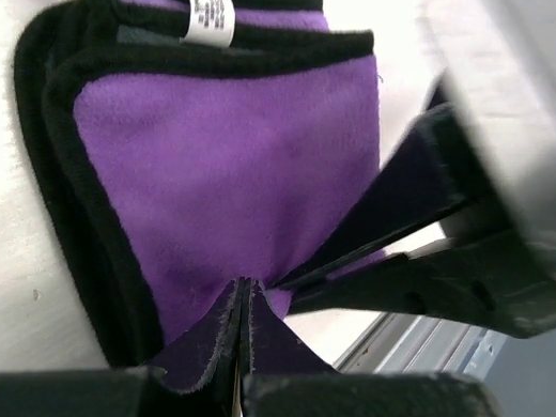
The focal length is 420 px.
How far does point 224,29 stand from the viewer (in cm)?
16.6

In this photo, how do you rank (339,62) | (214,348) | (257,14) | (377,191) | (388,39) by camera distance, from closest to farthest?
(214,348), (377,191), (257,14), (339,62), (388,39)

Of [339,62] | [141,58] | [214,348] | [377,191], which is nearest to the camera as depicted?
[214,348]

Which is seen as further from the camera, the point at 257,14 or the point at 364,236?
the point at 257,14

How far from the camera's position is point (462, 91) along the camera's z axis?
0.088 m

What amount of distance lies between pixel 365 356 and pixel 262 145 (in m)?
0.134

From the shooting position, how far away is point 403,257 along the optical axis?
5.00 inches

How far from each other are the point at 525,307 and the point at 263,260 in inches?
4.23

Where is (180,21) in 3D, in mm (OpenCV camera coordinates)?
(-38, -71, 159)

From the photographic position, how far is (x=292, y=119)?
19.4 cm

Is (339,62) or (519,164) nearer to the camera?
(519,164)

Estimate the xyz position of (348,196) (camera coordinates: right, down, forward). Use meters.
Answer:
(0.033, -0.006, 0.199)

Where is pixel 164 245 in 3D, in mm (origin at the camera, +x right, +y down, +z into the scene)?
(-42, 14, 154)

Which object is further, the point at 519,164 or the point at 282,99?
the point at 282,99

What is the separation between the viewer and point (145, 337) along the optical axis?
5.63 inches

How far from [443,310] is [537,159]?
0.050 meters

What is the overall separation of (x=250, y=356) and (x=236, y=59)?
0.432 ft

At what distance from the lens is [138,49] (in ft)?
0.488

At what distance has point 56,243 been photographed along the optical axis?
137mm

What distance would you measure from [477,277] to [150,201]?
110mm

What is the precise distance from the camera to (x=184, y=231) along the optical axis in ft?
0.526

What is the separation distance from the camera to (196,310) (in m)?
0.160

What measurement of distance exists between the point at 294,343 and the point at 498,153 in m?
0.058
